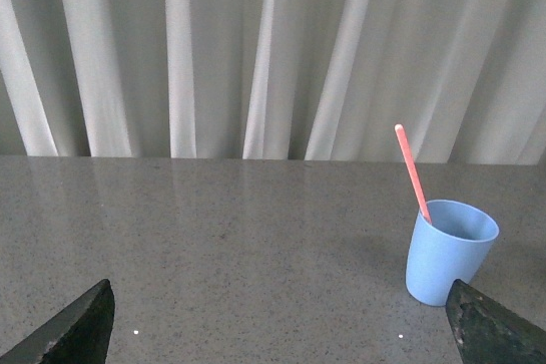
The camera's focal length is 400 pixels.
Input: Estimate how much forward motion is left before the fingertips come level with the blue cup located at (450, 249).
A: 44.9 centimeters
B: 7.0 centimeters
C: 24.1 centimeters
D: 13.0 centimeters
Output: C
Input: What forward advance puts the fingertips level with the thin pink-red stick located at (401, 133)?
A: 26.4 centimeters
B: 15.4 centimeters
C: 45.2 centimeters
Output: A
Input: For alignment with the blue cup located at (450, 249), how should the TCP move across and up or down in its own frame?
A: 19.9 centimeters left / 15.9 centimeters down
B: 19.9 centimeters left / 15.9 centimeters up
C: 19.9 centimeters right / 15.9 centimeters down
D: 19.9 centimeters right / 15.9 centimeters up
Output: C
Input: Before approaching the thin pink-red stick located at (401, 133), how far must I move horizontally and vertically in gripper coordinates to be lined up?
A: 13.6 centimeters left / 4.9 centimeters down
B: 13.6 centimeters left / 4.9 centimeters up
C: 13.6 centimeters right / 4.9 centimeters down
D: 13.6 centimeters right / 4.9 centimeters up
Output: C
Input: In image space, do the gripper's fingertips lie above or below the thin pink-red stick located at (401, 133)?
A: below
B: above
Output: A
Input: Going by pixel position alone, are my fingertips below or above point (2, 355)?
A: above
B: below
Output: A
